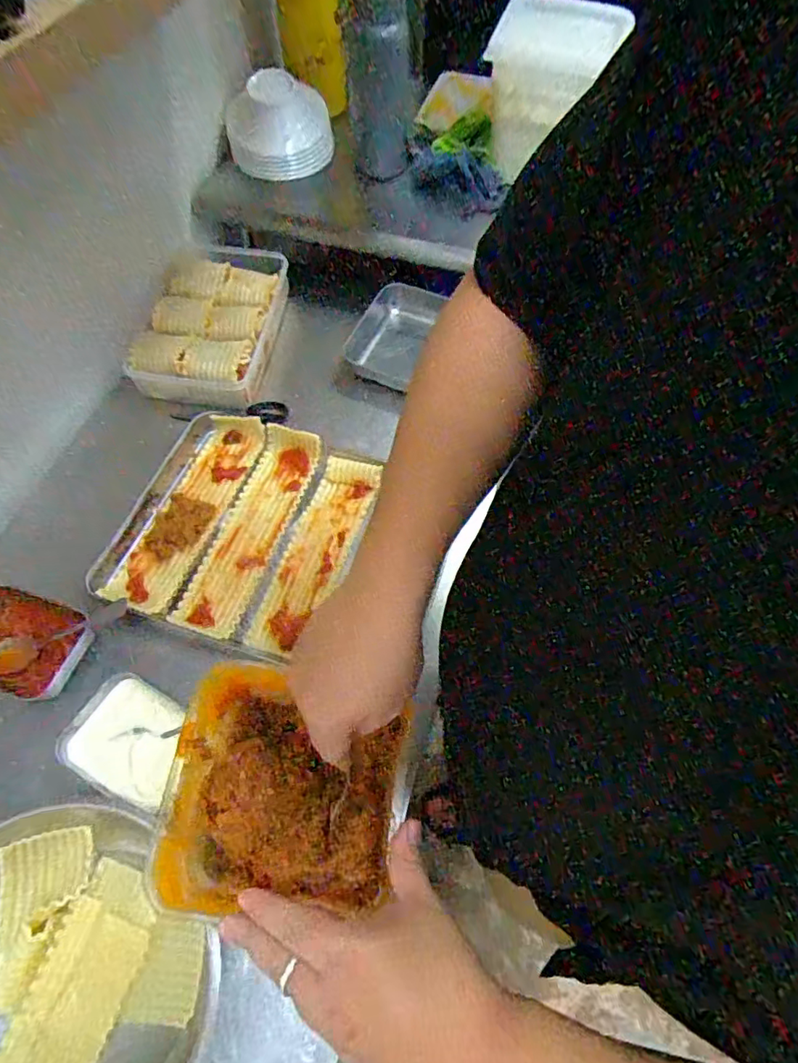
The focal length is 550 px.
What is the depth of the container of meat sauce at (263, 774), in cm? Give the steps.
Edge pixels: (165, 793), (393, 793)
Real span ~ 18.2 cm
Span in the image = 393 - 165 = 228 px
Distance from the camera = focal length * real span / span in the image = 550 * 18.2 / 228 = 43.9 cm
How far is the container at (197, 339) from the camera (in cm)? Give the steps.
Edge pixels: (130, 342), (275, 341)
Real span ~ 21.8 cm
Span in the image = sqrt((275 - 130)**2 + (342 - 341)**2) = 145 px
Distance from the camera = focal length * real span / span in the image = 550 * 21.8 / 145 = 82.7 cm
